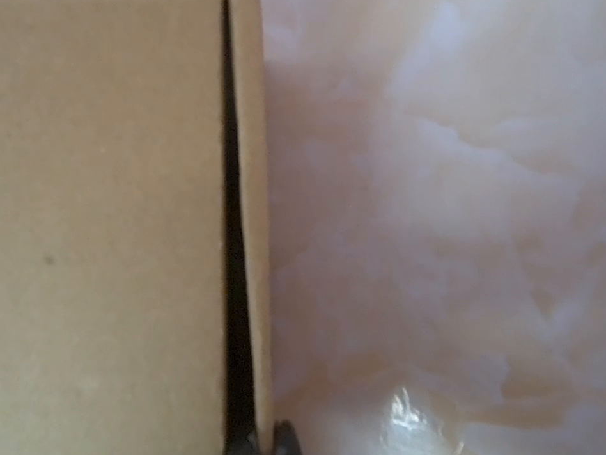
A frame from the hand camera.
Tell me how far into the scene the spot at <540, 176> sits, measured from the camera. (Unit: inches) 4.0 inches from the camera.
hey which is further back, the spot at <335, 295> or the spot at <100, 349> The spot at <335, 295> is more distant.
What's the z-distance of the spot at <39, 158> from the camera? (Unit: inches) The spot at <39, 158> sits about 3.1 inches away.
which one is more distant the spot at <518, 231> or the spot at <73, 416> The more distant is the spot at <518, 231>.
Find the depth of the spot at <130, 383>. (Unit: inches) Around 3.3 inches.
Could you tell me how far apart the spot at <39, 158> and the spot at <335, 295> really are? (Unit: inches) 3.3 inches
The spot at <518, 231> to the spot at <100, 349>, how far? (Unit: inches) approx 3.7 inches
